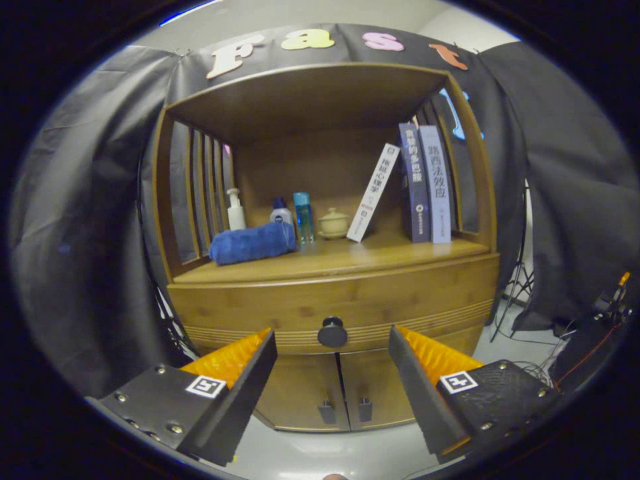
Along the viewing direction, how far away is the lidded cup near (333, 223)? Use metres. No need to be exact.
0.53

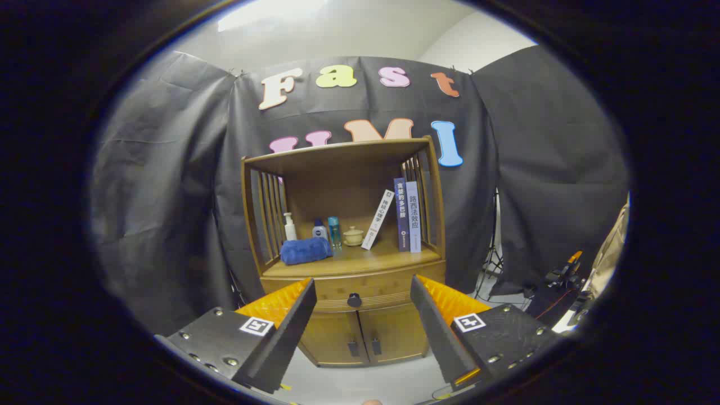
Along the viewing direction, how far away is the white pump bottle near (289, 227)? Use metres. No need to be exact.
0.69

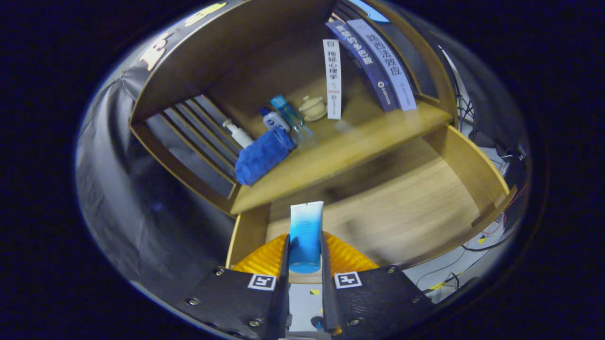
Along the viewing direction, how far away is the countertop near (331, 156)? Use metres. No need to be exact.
0.29

